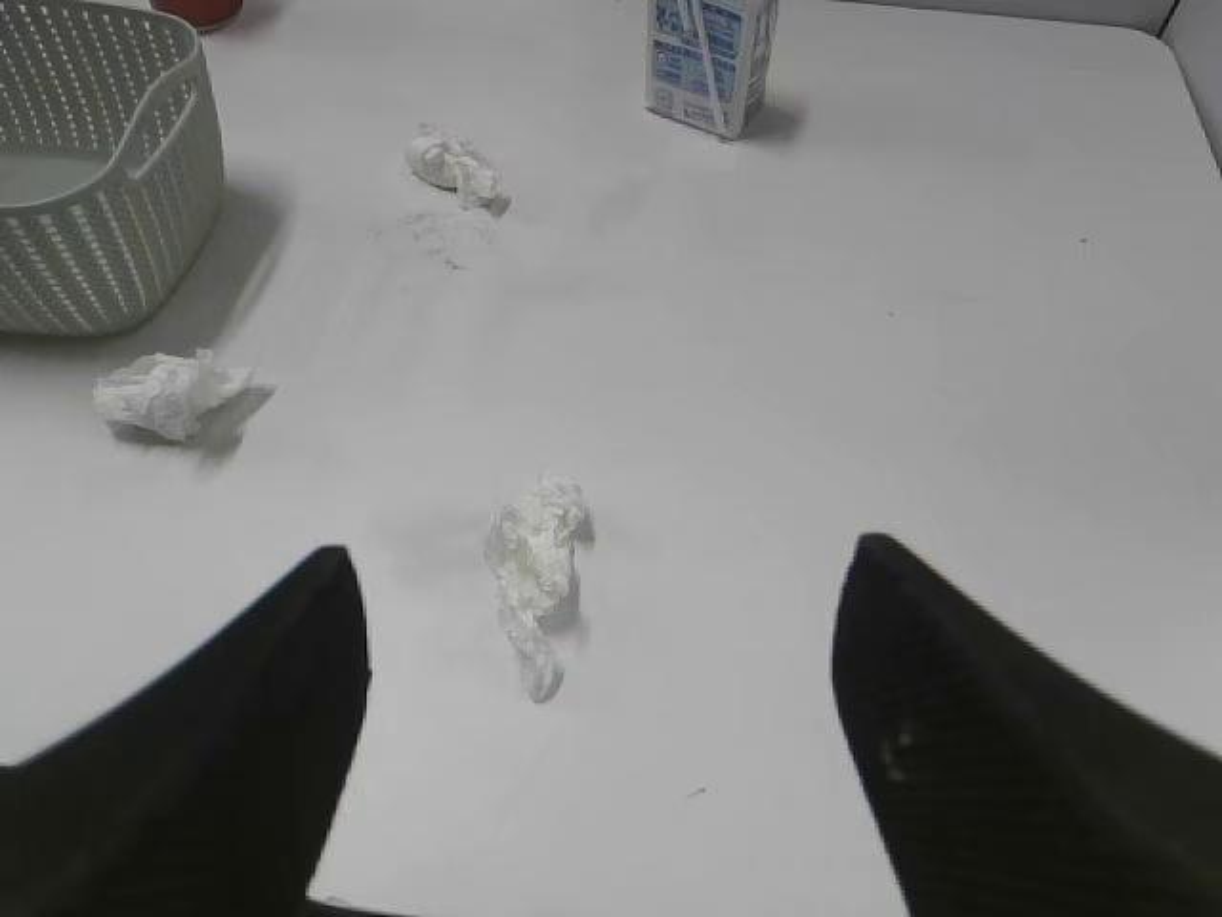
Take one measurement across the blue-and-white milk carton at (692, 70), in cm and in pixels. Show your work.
Physical size ≈ 6.8 cm
Edge pixels: (646, 70), (768, 70)
Size in the image = 768 - 646 = 122 px
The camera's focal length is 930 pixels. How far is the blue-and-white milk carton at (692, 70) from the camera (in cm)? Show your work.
Depth = focal length × physical size / size in the image = 930 × 6.8 / 122 = 51.8 cm
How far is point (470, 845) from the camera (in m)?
0.300
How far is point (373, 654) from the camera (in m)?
0.340
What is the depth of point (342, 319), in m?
0.444
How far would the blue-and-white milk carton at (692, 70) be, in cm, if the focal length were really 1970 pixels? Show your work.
Depth = focal length × physical size / size in the image = 1970 × 6.8 / 122 = 109.8 cm
